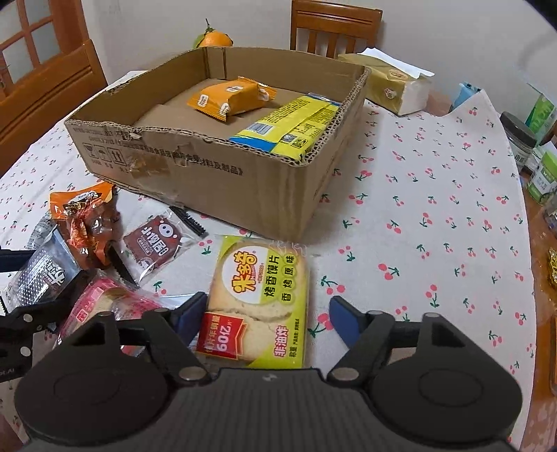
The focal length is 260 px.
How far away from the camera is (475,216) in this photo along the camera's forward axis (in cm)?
20.7

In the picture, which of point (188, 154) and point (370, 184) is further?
point (370, 184)

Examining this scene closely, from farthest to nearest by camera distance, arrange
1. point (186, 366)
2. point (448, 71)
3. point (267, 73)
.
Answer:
point (448, 71) → point (267, 73) → point (186, 366)

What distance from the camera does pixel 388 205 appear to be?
0.212m

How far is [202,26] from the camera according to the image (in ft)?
3.307

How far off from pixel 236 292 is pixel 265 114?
0.218m

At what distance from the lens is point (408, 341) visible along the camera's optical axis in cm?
7.4

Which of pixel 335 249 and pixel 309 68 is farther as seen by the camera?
pixel 309 68

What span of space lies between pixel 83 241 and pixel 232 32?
4.432ft

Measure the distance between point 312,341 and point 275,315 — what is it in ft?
0.109

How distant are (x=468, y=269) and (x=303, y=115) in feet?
0.707

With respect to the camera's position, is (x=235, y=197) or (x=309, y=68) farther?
(x=309, y=68)

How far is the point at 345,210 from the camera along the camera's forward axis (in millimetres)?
208

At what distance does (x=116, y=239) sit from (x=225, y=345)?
13.7 cm

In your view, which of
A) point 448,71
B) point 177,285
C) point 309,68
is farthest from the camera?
point 448,71

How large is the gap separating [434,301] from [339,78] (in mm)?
285

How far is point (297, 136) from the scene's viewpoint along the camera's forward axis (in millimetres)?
214

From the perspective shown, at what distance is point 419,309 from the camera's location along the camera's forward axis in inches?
6.18

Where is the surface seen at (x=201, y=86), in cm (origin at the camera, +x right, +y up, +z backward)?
(-10.3, 23.0, -33.4)

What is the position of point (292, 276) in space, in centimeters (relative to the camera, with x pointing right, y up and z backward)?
(1.3, -2.3, -15.2)

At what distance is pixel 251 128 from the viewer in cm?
22.2

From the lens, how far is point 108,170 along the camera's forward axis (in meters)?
0.213

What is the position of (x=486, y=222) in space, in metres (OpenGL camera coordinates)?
(0.229, 0.017, -0.203)
